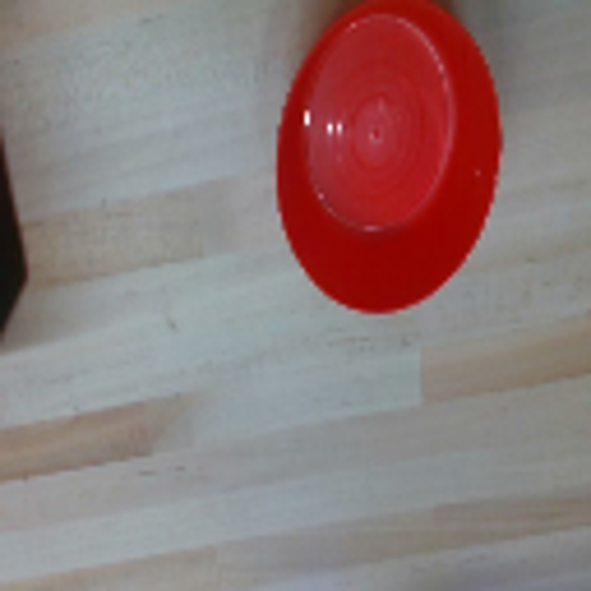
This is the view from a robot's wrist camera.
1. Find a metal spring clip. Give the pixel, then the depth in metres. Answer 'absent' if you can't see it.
absent
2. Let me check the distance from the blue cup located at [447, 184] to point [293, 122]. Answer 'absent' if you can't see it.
absent
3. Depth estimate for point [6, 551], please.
0.42 metres
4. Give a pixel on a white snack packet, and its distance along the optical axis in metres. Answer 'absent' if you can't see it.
absent
